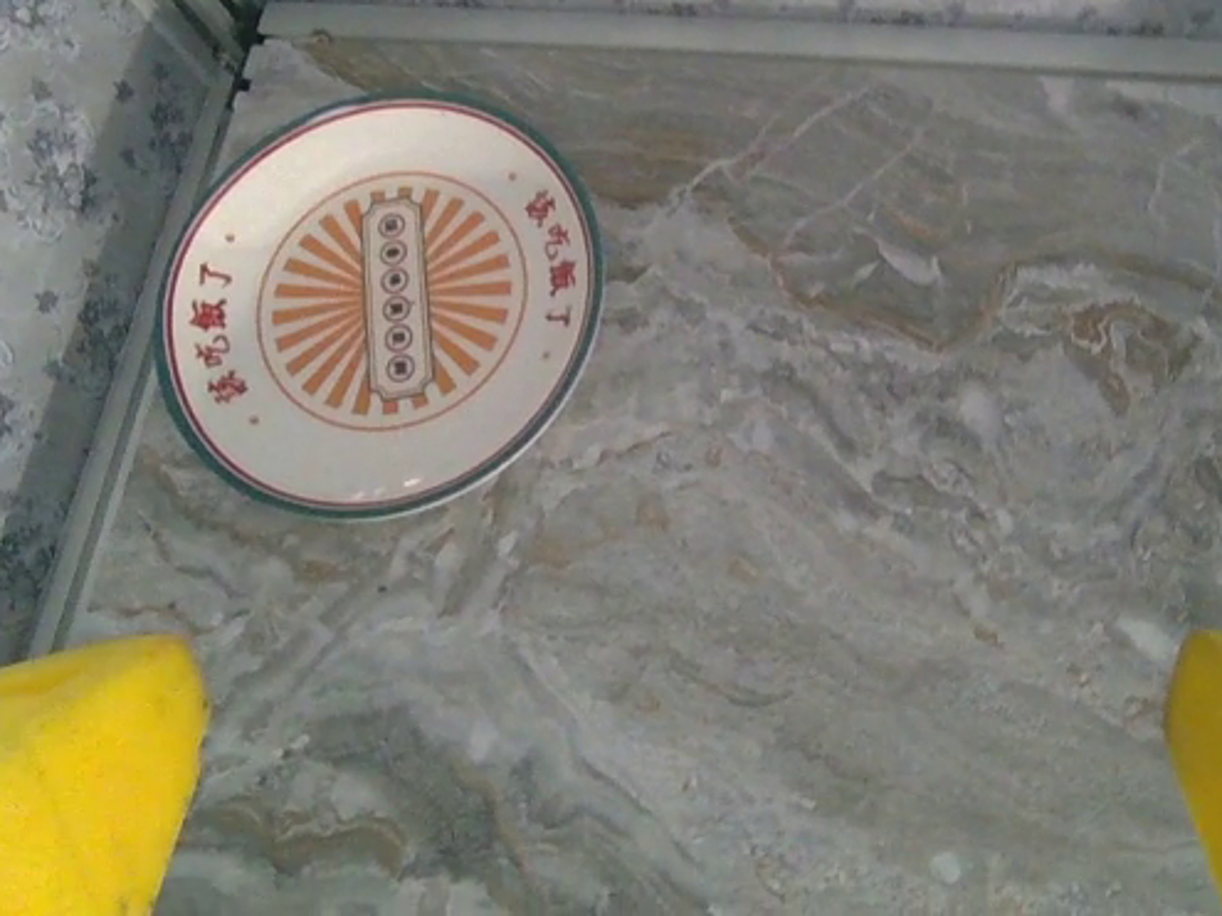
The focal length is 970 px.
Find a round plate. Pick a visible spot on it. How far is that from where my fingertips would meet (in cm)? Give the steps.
Where the fingertips would meet: pixel (682, 689), depth ≈ 9.3 cm
Round plate: pixel (378, 312), depth ≈ 43.3 cm
Ahead = object depth − fingertip depth = 43.3 − 9.3 = 34.0 cm
Right of the fingertips ≈ -13.1 cm
Down from the fingertips ≈ -4.1 cm
Distance = √(ahead² + right² + down²) = √(34.0² + (-13.1)² + (-4.1)²) = 36.7 cm
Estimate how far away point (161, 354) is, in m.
0.415
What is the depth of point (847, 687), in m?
0.368
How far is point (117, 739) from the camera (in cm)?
8.1
